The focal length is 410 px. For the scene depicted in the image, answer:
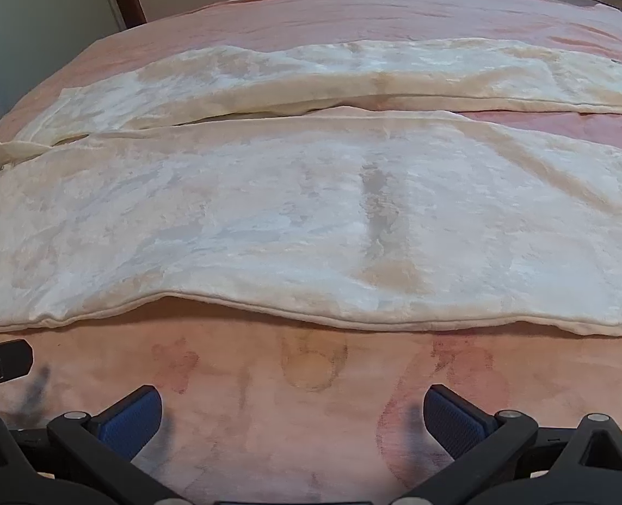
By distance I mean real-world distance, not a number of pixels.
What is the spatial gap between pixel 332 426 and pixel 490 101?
12.12 inches

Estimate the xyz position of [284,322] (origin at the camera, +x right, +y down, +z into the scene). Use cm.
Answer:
(-1.3, 3.5, 20.1)

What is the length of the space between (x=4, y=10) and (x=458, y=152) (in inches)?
51.65

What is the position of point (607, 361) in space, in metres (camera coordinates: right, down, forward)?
(0.151, 0.050, 0.162)

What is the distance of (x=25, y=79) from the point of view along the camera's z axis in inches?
36.56

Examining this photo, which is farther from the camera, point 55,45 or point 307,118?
point 55,45

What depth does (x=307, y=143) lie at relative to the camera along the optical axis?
0.31 m

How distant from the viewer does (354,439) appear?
0.528ft

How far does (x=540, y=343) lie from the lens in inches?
6.90

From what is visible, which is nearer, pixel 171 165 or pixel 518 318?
pixel 518 318

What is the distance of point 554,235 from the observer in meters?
0.22

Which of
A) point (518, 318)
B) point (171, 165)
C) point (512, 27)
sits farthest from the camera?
point (512, 27)

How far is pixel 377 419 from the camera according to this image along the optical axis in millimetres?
166

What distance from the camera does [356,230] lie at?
0.23 m

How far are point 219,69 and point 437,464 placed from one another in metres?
0.42

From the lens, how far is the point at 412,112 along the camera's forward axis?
0.32m

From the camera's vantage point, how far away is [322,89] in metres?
0.33

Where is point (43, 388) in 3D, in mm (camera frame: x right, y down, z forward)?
(-156, 75, 192)

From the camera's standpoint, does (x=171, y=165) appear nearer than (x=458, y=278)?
No

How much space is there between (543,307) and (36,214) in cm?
38.2

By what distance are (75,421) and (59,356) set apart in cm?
15.9

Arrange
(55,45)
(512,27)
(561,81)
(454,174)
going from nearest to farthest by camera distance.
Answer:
(454,174) → (561,81) → (512,27) → (55,45)

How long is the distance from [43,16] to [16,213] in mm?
1169
